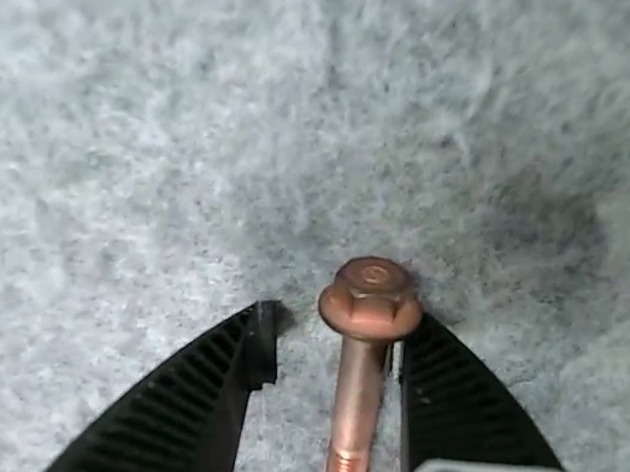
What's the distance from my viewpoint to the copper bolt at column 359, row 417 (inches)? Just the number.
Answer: 4.7
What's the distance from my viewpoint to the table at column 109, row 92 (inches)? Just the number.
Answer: 3.8
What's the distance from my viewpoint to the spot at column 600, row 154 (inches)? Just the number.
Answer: 4.1
